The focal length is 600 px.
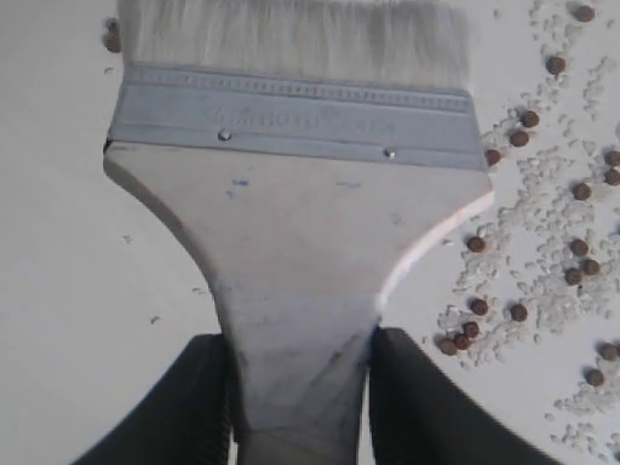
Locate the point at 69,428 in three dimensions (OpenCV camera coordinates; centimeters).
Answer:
(-12.3, 10.0, 30.8)

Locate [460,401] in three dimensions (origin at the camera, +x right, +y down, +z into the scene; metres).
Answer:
(0.021, 0.023, 0.085)

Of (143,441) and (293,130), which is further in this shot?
(293,130)

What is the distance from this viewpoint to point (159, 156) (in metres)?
0.114

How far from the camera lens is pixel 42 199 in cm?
29.5

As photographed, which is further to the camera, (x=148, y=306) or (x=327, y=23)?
(x=148, y=306)

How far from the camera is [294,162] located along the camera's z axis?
117 millimetres

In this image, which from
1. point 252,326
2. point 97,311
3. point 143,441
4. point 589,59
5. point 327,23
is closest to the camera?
point 143,441

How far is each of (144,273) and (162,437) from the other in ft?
0.759

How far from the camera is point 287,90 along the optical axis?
125 mm

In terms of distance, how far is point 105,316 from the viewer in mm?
300

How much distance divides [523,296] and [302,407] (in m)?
0.218

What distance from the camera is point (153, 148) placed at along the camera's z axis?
0.115 m

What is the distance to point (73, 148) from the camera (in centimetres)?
29.1

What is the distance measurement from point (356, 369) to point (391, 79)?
0.206 ft

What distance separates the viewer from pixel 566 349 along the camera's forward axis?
0.294 m

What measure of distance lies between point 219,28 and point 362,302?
68 mm

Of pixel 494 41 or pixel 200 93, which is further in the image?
pixel 494 41

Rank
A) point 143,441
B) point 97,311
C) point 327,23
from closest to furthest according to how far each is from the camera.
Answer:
point 143,441
point 327,23
point 97,311

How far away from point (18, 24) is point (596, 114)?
27.8 cm

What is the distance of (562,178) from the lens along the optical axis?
285 millimetres

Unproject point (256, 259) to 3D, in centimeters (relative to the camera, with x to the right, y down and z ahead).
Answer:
(-1.0, 0.5, 10.9)

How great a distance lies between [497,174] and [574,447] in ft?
0.451
